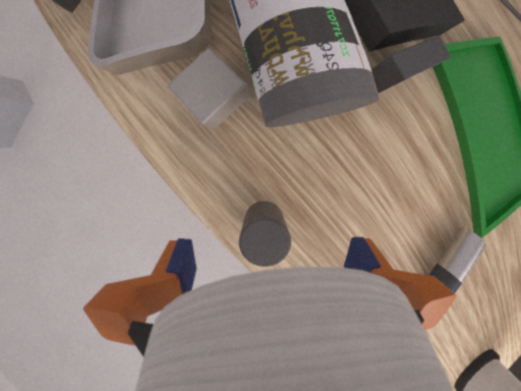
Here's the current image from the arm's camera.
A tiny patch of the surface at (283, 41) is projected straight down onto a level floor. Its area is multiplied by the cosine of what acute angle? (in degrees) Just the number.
30
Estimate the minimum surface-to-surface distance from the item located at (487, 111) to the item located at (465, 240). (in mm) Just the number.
9
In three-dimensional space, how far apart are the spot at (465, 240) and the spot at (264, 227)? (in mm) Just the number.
179
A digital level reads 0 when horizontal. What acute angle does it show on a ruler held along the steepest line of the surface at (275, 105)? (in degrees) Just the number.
55
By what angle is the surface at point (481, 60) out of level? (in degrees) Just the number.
0
